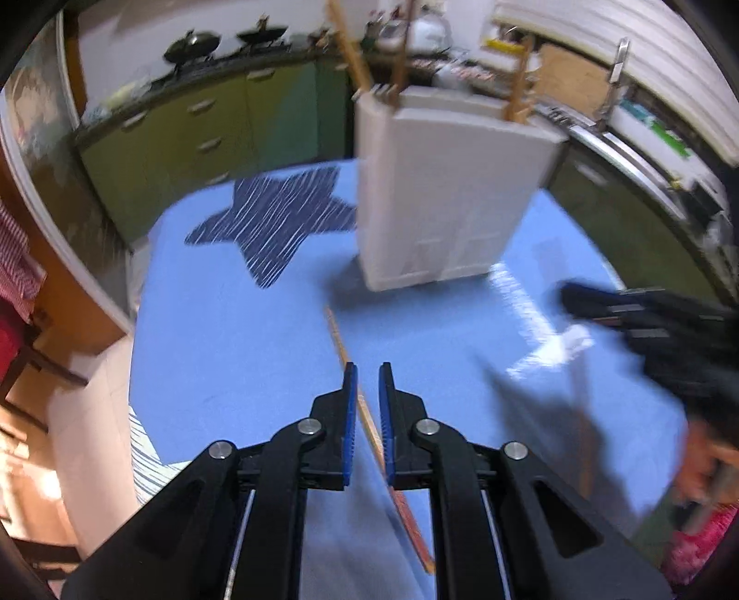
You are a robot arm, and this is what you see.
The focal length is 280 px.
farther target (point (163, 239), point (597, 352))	Point (163, 239)
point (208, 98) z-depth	90.9 centimetres
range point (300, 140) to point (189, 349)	160.4 centimetres
